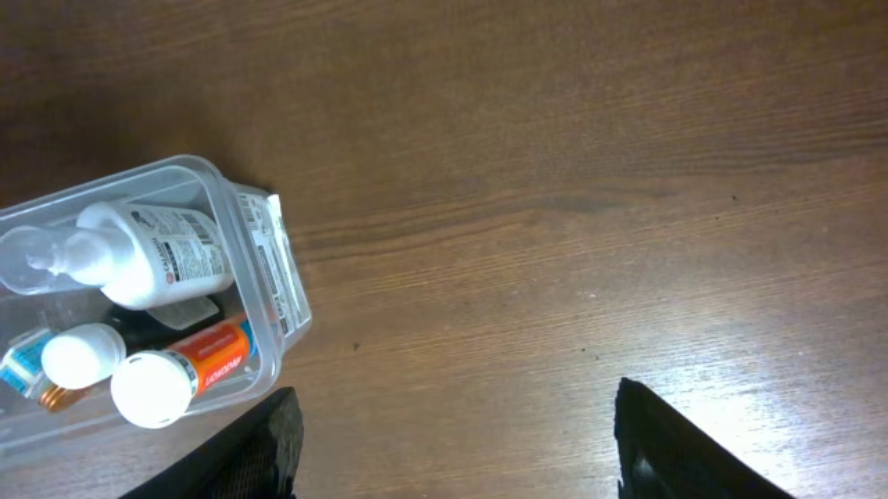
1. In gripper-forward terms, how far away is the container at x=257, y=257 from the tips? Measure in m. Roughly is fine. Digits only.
0.16
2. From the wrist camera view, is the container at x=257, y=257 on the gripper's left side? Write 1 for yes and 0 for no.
1
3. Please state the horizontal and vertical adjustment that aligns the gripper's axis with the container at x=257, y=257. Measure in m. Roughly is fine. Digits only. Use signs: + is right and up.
-0.10, -0.04
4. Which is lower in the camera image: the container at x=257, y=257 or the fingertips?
the fingertips
